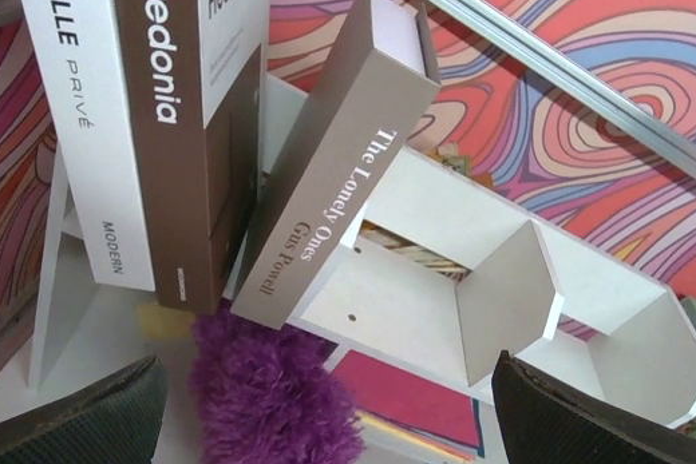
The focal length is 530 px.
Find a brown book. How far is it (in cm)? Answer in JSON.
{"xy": [378, 84], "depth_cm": 27.6}
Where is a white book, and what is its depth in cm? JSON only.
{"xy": [71, 18], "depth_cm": 24.3}
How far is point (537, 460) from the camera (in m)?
0.118
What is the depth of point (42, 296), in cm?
44.1
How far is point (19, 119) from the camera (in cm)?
46.7
